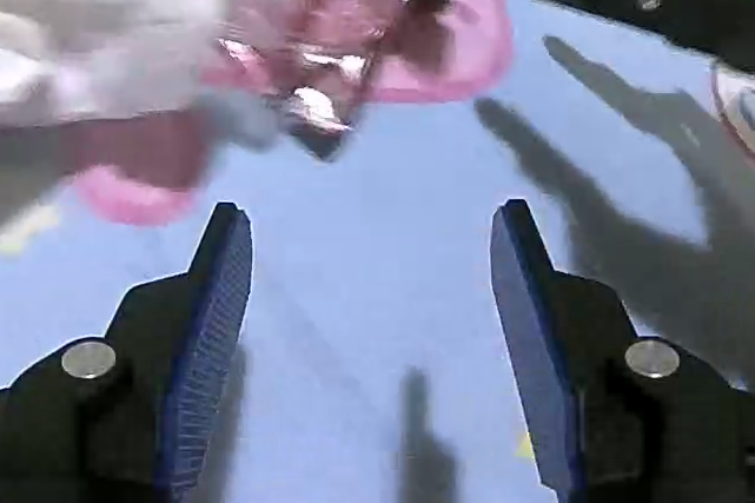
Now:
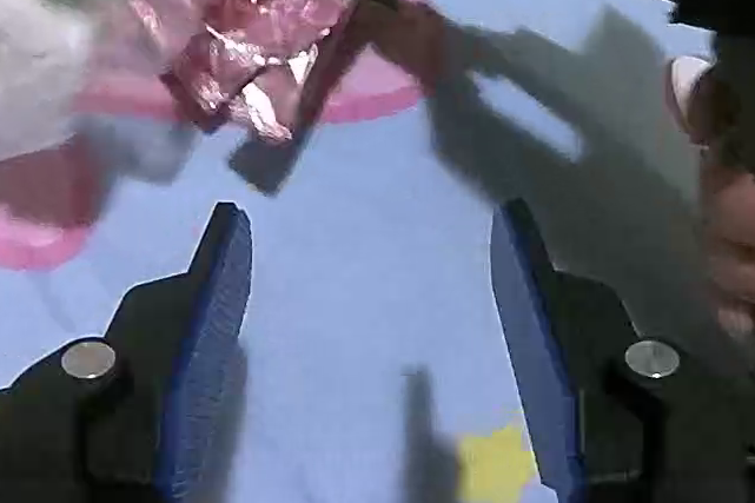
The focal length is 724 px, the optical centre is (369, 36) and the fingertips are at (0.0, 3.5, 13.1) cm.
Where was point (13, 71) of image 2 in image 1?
[146, 36]
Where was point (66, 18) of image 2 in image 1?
out of view
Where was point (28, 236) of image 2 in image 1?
[136, 194]
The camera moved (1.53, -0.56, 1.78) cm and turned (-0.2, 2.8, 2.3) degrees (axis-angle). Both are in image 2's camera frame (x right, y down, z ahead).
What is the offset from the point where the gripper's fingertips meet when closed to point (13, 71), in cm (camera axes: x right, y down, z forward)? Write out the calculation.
Same point in image 1: (146, 36)
Lens distortion: too large to triangulate
Depth ≈ 13.3 cm
Right of the camera ≈ -7.2 cm
Down from the camera ≈ 0.7 cm
Offset = (right, down, depth) - fingertips = (-7.2, 0.7, 13.3) - (0.0, 3.5, 13.1) = (-7.2, -2.8, 0.2) cm
Between the fingers? no
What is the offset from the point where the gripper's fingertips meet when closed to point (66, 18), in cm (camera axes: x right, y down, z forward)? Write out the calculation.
Same point in image 1: out of view, so can't triangulate
Depth ≈ 13.6 cm
Right of the camera ≈ -6.1 cm
Down from the camera ≈ -0.4 cm
Offset = (right, down, depth) - fingertips = (-6.1, -0.4, 13.6) - (0.0, 3.5, 13.1) = (-6.1, -3.9, 0.5) cm
Between the fingers? no
